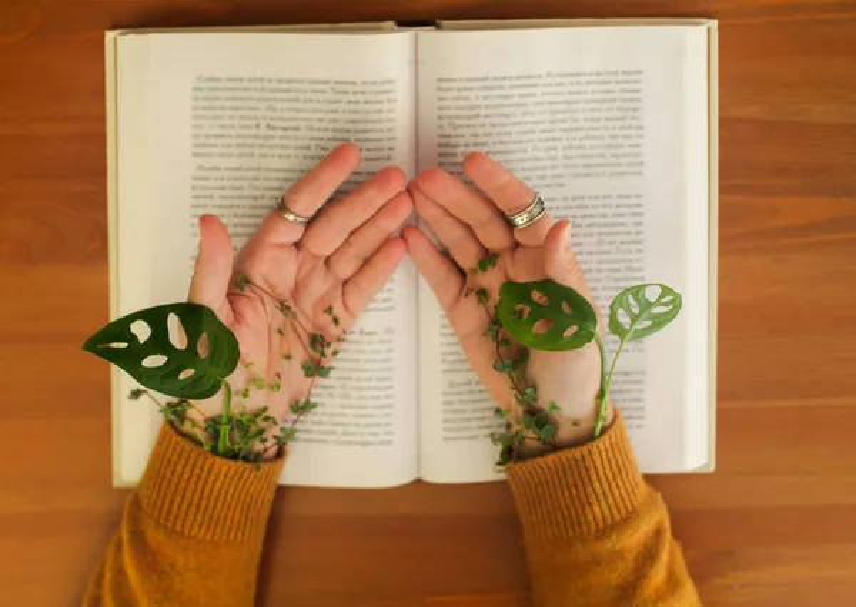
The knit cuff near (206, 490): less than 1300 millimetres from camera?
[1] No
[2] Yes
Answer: [2]
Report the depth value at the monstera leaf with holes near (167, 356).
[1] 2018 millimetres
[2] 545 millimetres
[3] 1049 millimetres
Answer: [2]
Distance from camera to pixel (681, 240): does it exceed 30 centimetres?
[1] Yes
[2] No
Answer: [1]
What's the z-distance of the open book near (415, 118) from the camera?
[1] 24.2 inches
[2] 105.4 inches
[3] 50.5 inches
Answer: [1]
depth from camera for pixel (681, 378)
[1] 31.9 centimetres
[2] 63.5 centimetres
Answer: [2]
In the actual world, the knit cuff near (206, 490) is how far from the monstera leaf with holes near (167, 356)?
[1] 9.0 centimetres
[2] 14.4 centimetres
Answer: [1]
